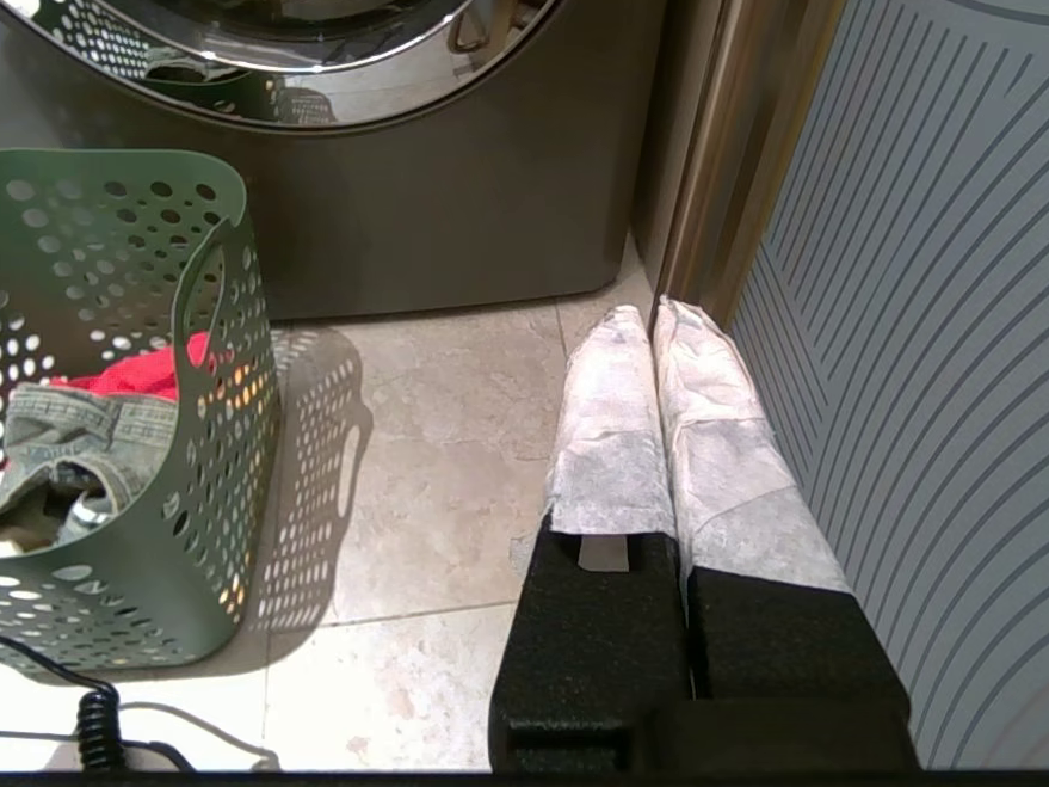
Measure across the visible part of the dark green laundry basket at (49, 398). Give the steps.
True size ≈ 41.5 cm
Opposite edges: (49, 152), (49, 655)
Size in pixels = 655 - 152 = 503 px
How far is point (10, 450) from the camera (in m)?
0.652
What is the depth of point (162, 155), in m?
0.673
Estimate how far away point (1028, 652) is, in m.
0.274
